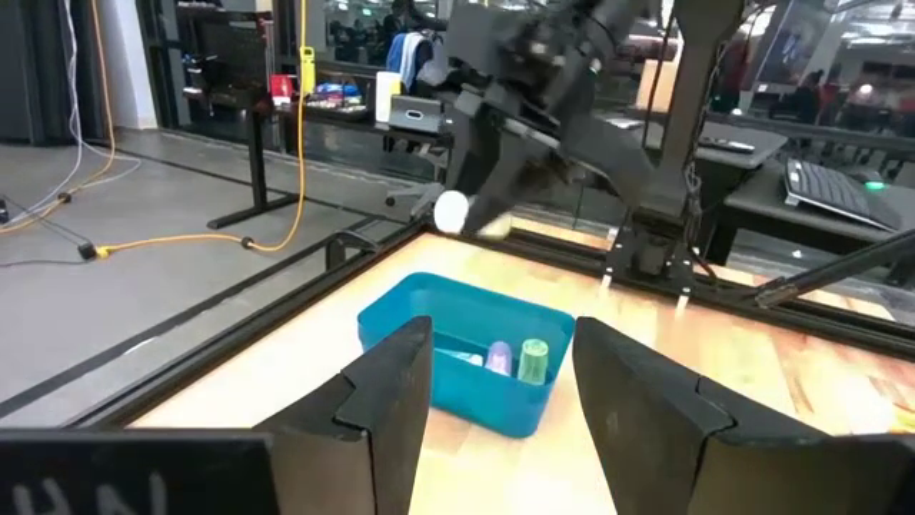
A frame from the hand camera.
### In a straight line, how far is the blue bin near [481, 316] from the fingertips, in cm?
About 39.8 cm straight-line.

